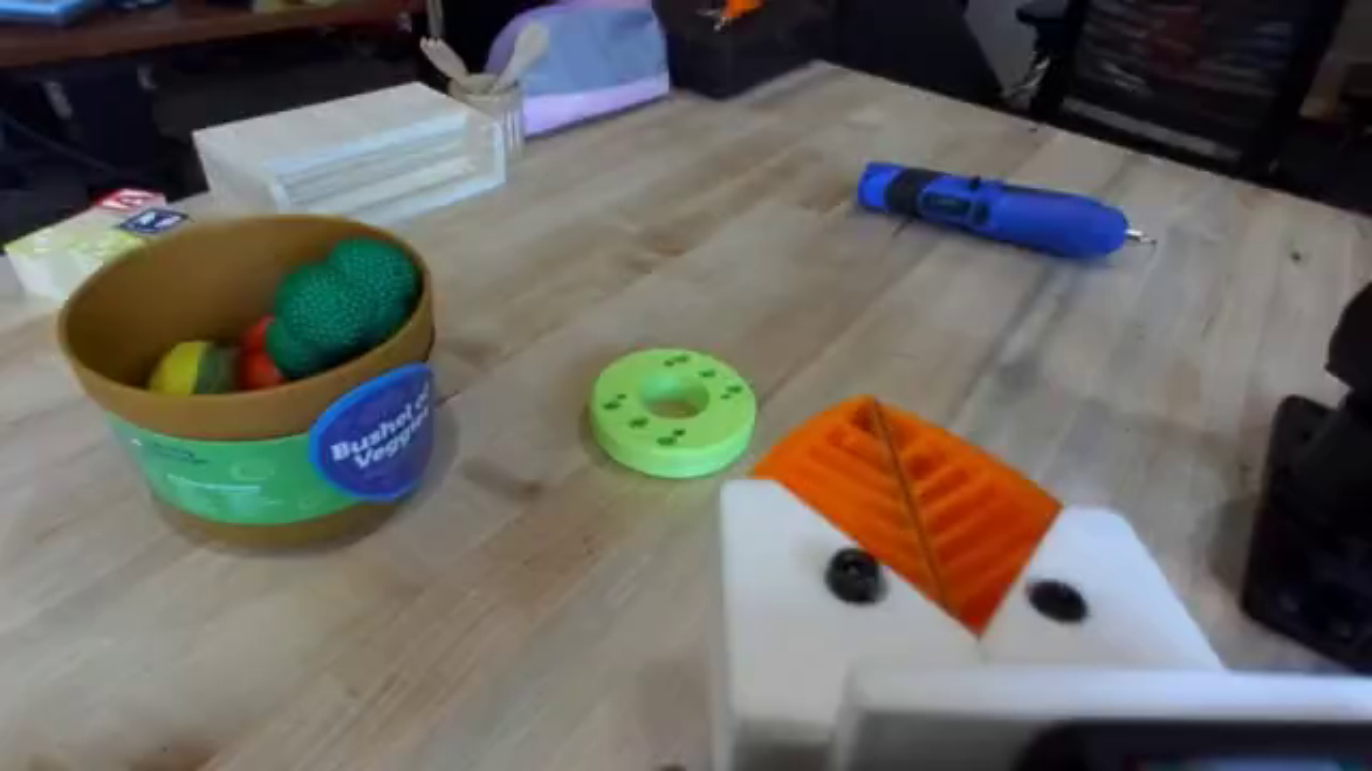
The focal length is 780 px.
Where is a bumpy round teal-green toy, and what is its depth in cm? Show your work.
Position in the image: (344, 300)
Edge pixels: (267, 345), (412, 262)
Size in the image = sqrt((412 - 267)^2 + (345 - 262)^2) = 167 px
Actual size ≈ 7.0 cm
Distance = focal length * actual size / size in the image = 780 * 7.0 / 167 = 32.7 cm
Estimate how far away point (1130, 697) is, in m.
0.085
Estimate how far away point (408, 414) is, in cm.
34.0
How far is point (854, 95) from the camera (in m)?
0.898
